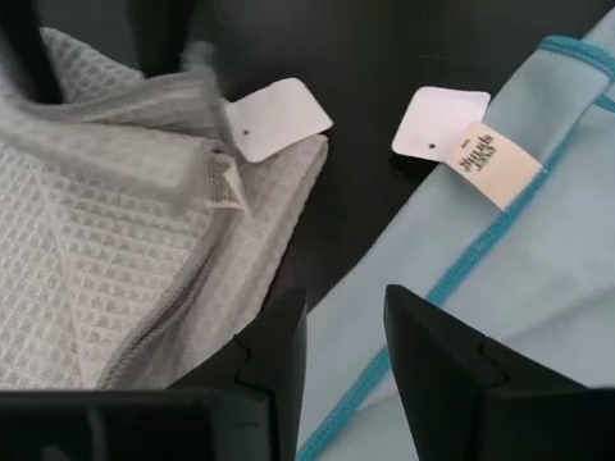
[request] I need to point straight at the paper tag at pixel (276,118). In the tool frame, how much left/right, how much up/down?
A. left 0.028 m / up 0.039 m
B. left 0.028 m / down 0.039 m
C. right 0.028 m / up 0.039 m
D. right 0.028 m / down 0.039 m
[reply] A
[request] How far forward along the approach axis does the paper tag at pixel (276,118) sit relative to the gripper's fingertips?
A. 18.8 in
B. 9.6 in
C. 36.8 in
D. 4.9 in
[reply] D
